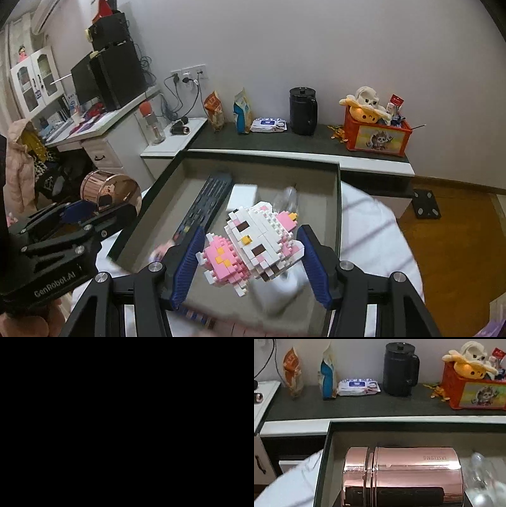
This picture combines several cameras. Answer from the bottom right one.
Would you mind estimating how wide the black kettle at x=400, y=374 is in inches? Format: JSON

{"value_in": 6.3}

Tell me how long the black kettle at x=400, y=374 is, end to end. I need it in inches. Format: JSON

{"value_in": 9.9}

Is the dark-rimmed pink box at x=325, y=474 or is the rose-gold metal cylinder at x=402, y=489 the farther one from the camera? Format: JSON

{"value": "dark-rimmed pink box"}

